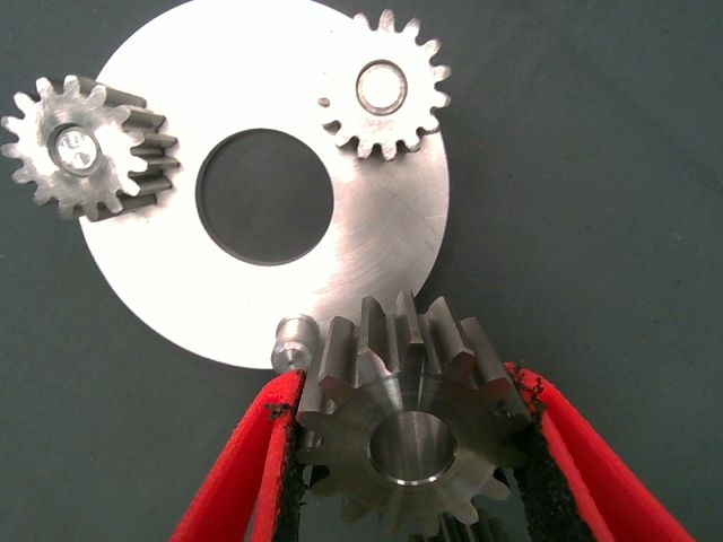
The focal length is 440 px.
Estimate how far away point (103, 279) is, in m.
0.168
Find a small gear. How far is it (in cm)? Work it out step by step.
Position in the image: (92, 147)
Endpoints: (63, 216), (110, 88)
Size in the image = √((110 − 63)² + (216 − 88)²) = 136 px
Real size ≈ 4.1 cm
Depth = focal length × real size ÷ size in the image = 440 × 4.1 ÷ 136 = 13.3 cm
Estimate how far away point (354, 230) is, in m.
0.164
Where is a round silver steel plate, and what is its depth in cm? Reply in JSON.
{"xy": [229, 67], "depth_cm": 14.6}
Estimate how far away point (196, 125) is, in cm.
15.1
